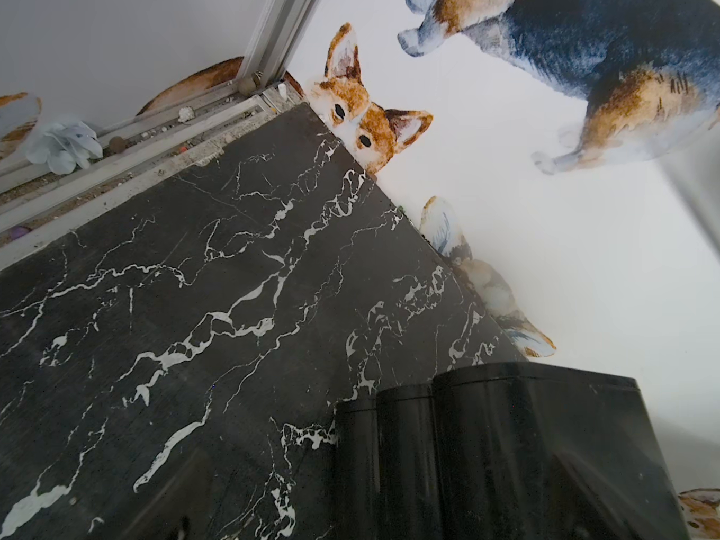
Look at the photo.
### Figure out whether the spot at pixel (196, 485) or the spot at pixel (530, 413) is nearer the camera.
The spot at pixel (530, 413) and the spot at pixel (196, 485) differ in depth, and the closer of them is the spot at pixel (196, 485).

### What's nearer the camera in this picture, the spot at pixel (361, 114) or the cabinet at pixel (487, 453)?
In this photo, of the spot at pixel (361, 114) and the cabinet at pixel (487, 453), the one closer to the camera is the cabinet at pixel (487, 453).

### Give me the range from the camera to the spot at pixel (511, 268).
The camera is separated from the spot at pixel (511, 268) by 470mm.

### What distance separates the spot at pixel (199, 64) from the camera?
As far as I can tell, the spot at pixel (199, 64) is 382mm from the camera.

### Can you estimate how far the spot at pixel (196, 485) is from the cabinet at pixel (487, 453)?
A straight line from the cabinet at pixel (487, 453) to the spot at pixel (196, 485) would be 139mm long.

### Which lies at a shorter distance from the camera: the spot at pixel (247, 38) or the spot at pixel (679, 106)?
Of the spot at pixel (247, 38) and the spot at pixel (679, 106), the camera is closer to the spot at pixel (679, 106).

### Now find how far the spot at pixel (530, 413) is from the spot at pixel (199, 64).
From the spot at pixel (199, 64) to the spot at pixel (530, 413) it is 423mm.

